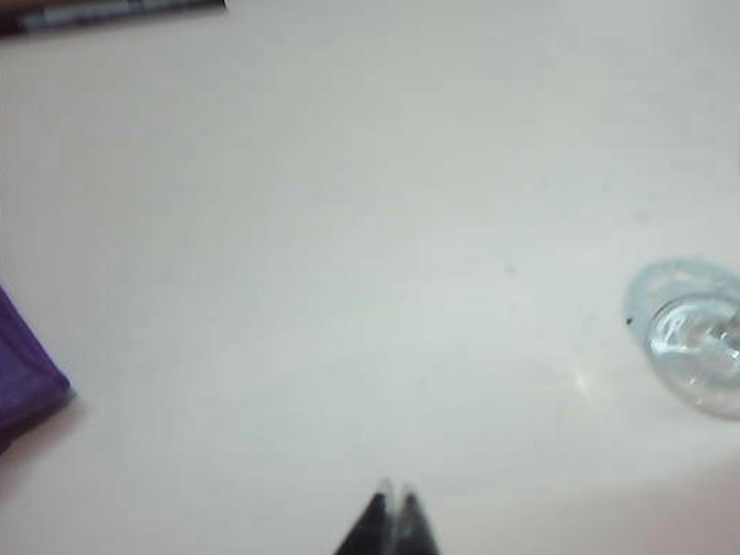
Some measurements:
Does the purple cloth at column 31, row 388 lie on the left-hand or right-hand side of the gripper?
Answer: left
Tell me how much farther the gripper must advance to line up with the purple cloth. I need it in inches. A rough figure will do. Digits only.
Answer: 6
